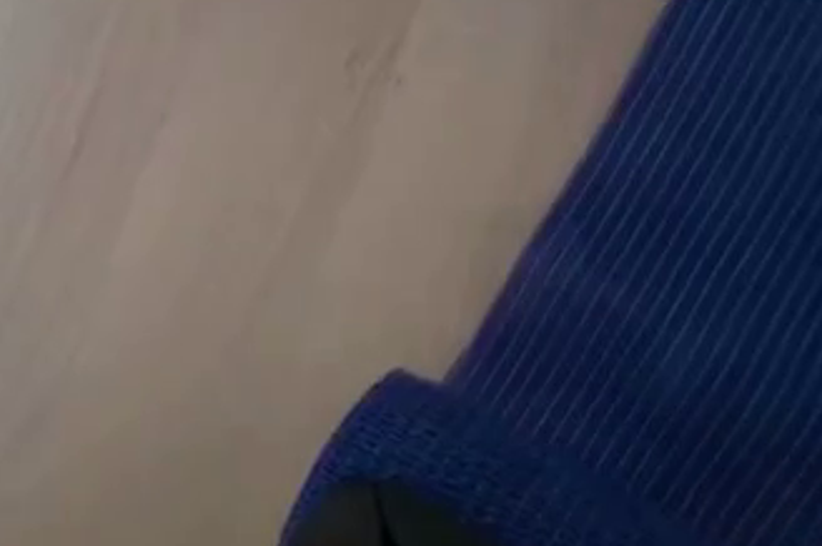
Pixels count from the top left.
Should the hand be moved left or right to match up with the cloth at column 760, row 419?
right
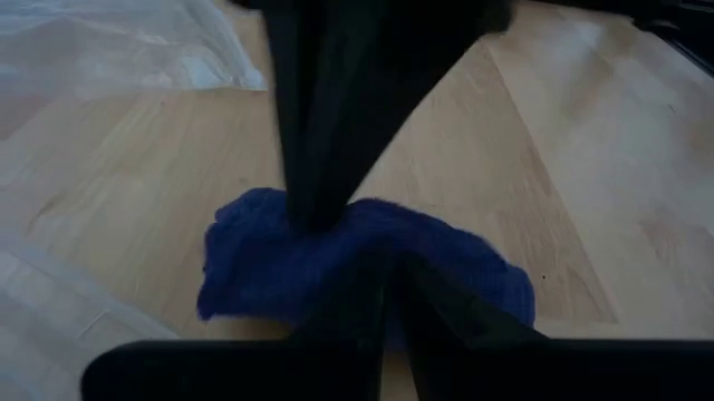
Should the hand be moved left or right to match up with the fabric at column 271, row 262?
left
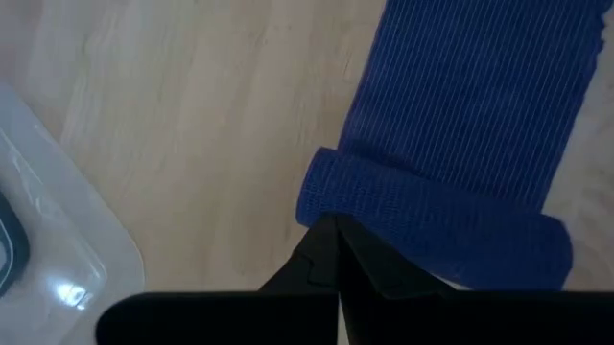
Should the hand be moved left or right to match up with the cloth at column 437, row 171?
right
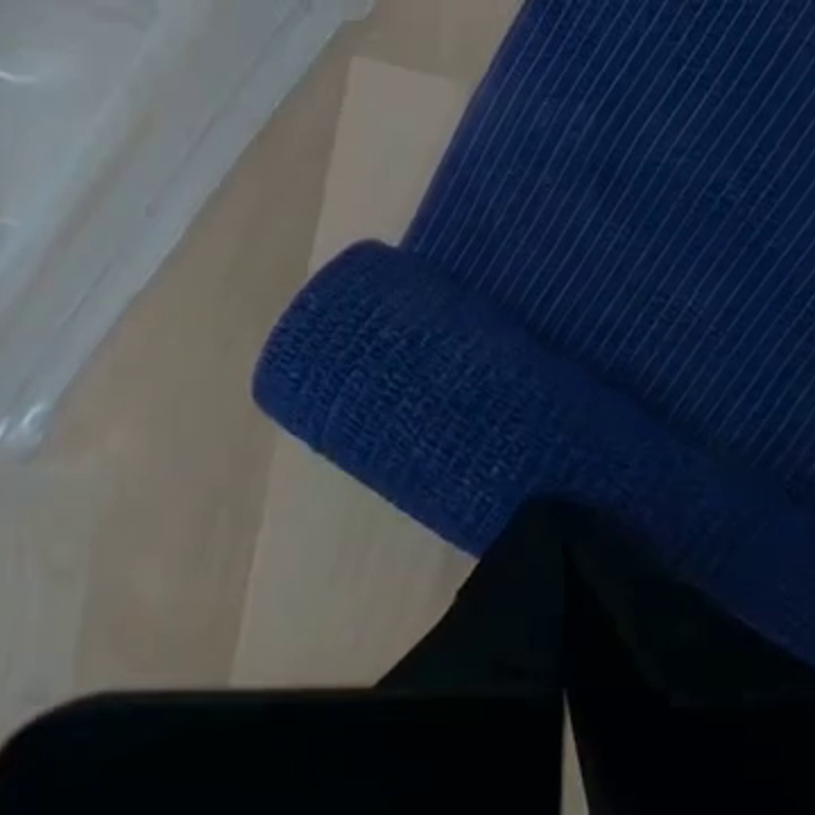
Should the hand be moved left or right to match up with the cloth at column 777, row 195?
right
